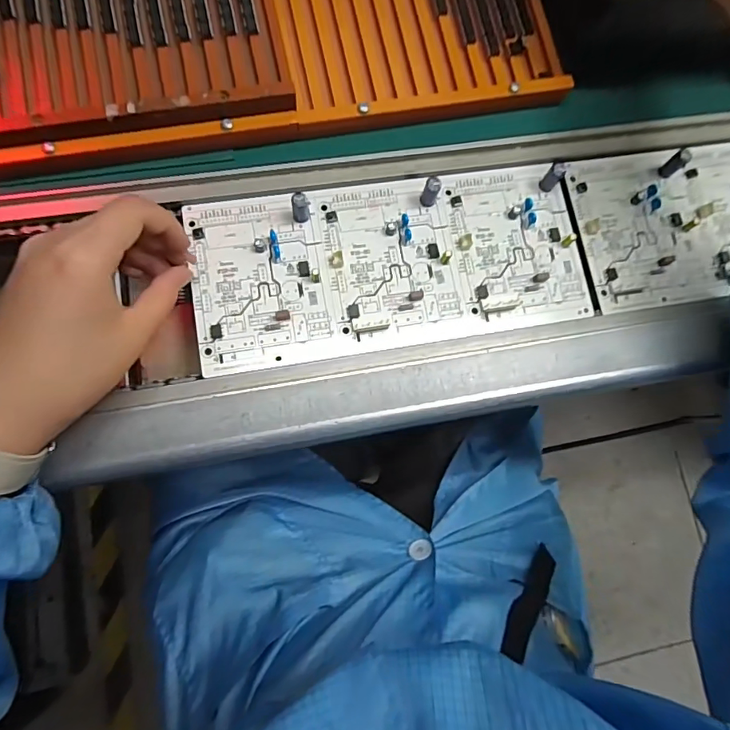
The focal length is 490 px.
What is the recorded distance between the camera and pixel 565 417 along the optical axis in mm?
1145

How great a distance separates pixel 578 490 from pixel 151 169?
110.6 cm

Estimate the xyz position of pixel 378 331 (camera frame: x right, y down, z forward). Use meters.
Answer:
(0.009, -0.021, 0.307)

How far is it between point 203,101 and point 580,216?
25.3 centimetres

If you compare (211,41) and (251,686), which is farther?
(251,686)

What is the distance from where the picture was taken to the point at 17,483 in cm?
22.8

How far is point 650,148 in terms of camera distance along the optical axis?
339mm

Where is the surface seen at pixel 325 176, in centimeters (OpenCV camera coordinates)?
(-2.6, -12.4, 32.0)

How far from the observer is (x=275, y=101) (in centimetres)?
28.8

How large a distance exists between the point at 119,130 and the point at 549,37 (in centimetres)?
28.5

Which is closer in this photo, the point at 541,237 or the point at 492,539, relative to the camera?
the point at 541,237

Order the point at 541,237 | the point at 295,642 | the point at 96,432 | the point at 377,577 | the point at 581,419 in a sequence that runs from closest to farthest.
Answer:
1. the point at 96,432
2. the point at 541,237
3. the point at 295,642
4. the point at 377,577
5. the point at 581,419

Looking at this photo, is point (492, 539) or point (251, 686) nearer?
point (251, 686)

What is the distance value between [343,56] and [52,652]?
968 millimetres

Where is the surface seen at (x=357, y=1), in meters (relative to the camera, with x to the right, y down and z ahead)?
(-0.005, -0.244, 0.326)

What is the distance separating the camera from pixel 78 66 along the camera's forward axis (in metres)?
0.284

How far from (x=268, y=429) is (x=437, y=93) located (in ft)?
0.795

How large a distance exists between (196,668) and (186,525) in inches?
5.28

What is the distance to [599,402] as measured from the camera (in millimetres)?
1100

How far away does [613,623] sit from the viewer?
1.022m

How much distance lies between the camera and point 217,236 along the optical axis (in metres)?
0.310

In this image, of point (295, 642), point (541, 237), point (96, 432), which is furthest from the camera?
point (295, 642)

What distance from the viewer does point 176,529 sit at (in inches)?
19.26
